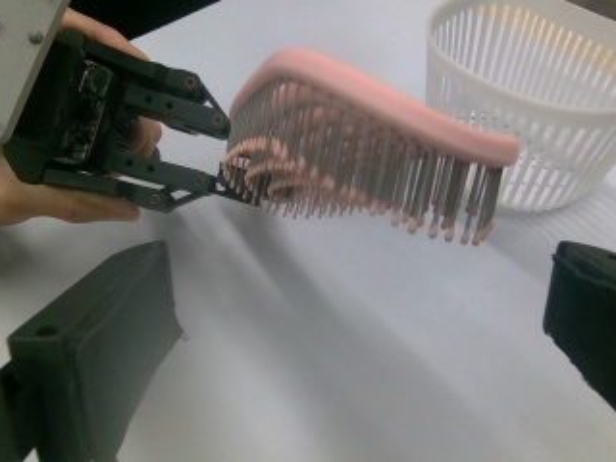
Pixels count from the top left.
Q1. the depth at the point at column 520, row 68?
[A] 61.6 cm
[B] 13.6 cm
[C] 131.1 cm
[D] 28.9 cm
A1. D

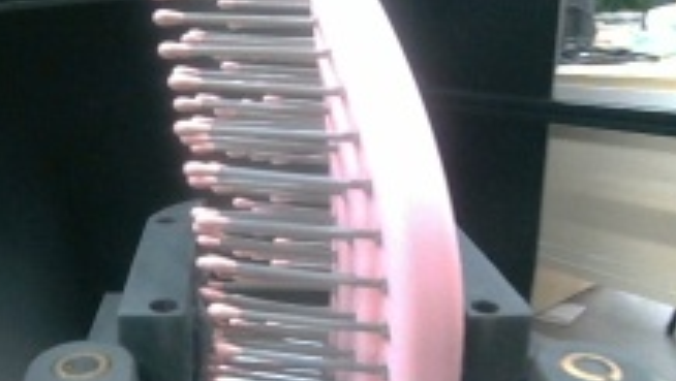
Q2. the depth at the point at column 429, row 215?
[A] 4.8 cm
[B] 7.1 cm
[C] 3.2 cm
A2. B

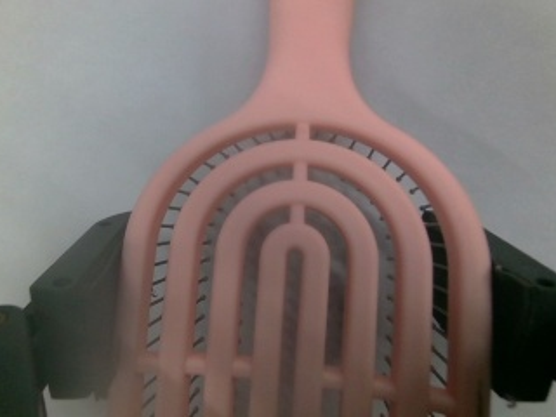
Q3. the depth at the point at column 160, row 125?
[A] 7.0 cm
[B] 11.4 cm
[C] 18.4 cm
A3. B

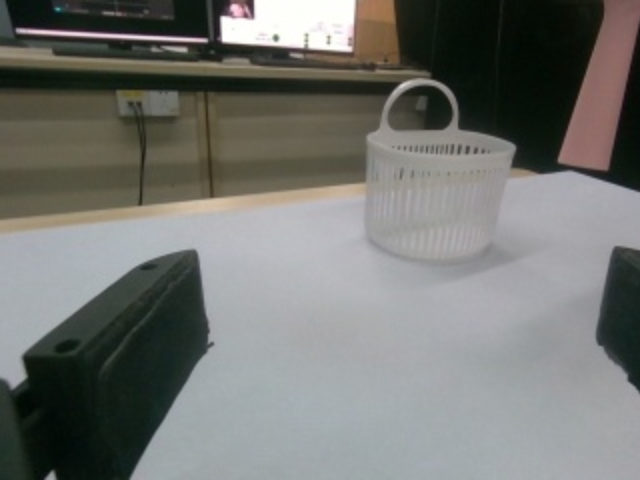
Q4. the depth at the point at column 533, row 347?
[A] 26.4 cm
[B] 9.9 cm
[C] 43.3 cm
[D] 16.1 cm
A4. A

